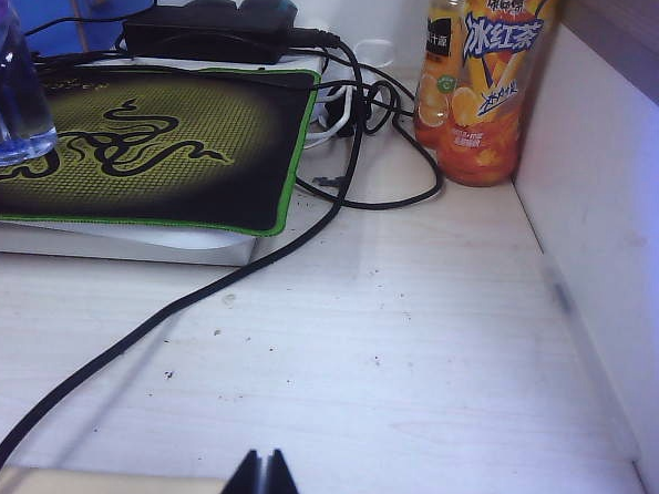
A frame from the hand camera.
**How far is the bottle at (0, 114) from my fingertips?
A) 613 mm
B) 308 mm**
B

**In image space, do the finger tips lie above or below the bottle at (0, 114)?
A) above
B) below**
B

